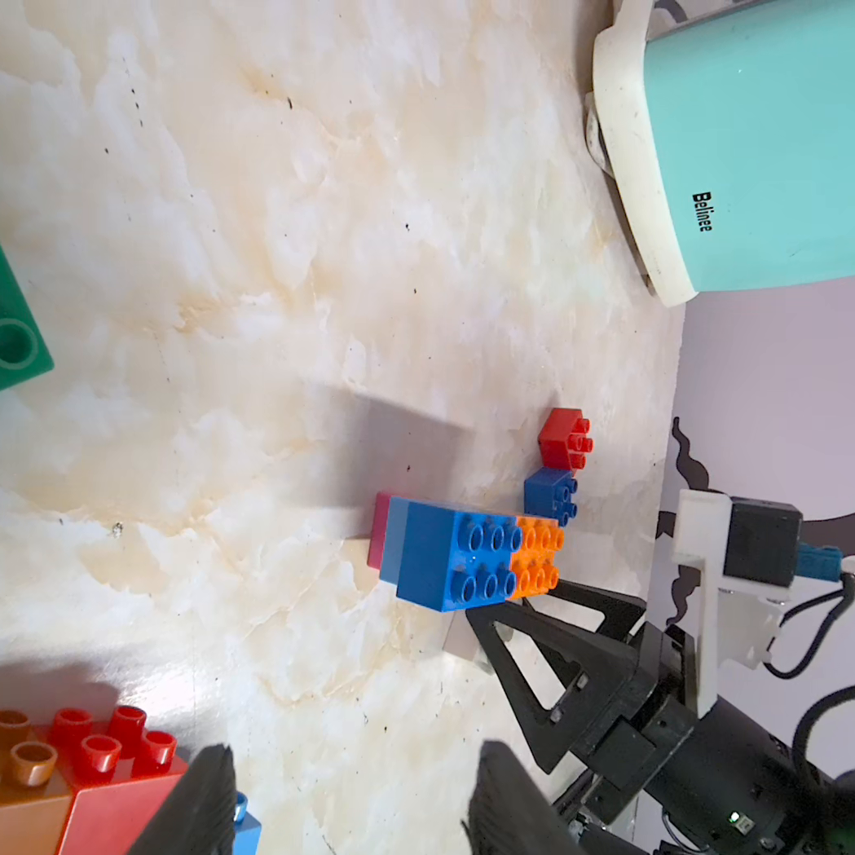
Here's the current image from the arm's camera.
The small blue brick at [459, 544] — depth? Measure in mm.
179
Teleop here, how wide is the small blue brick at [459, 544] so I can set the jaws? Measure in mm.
31
